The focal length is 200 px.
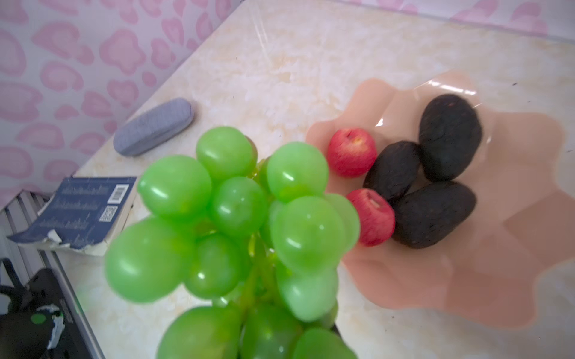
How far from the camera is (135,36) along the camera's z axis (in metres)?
0.462

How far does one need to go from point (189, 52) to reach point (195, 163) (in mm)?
638

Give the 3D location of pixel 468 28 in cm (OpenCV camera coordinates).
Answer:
(30.5, -23.7, 33.6)

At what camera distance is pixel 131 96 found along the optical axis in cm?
50.7

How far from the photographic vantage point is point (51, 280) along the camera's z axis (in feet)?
1.058

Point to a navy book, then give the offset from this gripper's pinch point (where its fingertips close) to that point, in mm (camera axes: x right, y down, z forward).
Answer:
[78,214], offset (-359, 6, 254)

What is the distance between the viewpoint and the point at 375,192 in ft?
0.734

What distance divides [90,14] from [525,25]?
777 millimetres

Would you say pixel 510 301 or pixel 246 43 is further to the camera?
pixel 246 43

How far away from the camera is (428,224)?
19.4cm

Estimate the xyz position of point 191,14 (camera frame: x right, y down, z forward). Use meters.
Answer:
(-0.247, -0.404, 0.527)

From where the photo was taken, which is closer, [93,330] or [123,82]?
[93,330]

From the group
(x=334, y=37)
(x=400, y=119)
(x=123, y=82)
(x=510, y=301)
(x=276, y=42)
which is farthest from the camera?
(x=123, y=82)

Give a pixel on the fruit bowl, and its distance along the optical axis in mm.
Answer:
(513, 280), 172 mm

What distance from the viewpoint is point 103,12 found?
1.341 ft

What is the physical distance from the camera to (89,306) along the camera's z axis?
298 mm

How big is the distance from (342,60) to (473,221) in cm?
30.8

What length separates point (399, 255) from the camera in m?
0.222

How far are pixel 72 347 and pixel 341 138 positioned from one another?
0.438 meters
